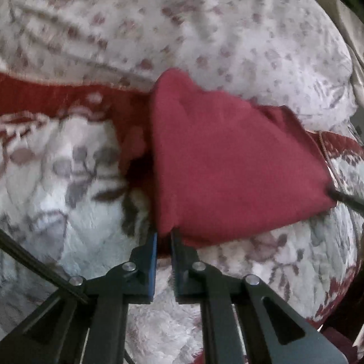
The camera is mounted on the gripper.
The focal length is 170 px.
<question>Please report the distance between the lens and the small dark red garment @ [235, 168]. Round it. Spell it out.</question>
<answer>eighteen centimetres</answer>
<question>Depth of the floral blanket @ [54, 182] from the viewer? Round it. Spell it out.</question>
<answer>thirteen centimetres</answer>
<question>Depth of point [71, 241] from the viewer? Round it. Spell it out.</question>
<answer>eleven centimetres</answer>
<question>Between point [112, 151] and point [89, 276], what's closest to the camera?</question>
<answer>point [89, 276]</answer>
<question>Along the viewing direction, how far away is point [101, 164]? Round it. Spell it out.</question>
<answer>sixteen centimetres</answer>
<question>Point [72, 79] and point [97, 280]: which one is nearer to the camera?</question>
<answer>point [97, 280]</answer>
<question>How far into the scene is point [167, 293], counting from the camera? Round it. Spell it out.</question>
<answer>eleven centimetres</answer>
